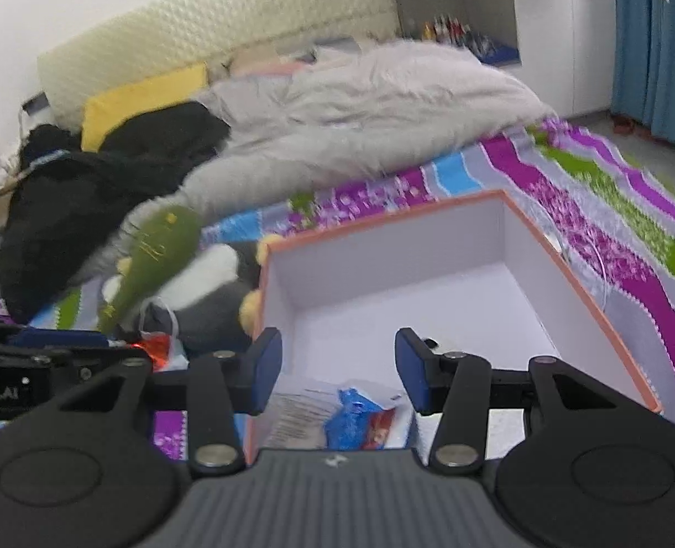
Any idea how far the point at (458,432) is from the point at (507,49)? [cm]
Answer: About 200.6 cm
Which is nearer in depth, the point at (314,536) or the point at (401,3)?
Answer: The point at (314,536)
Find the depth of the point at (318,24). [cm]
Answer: About 166.8 cm
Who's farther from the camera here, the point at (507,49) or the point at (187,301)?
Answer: The point at (507,49)
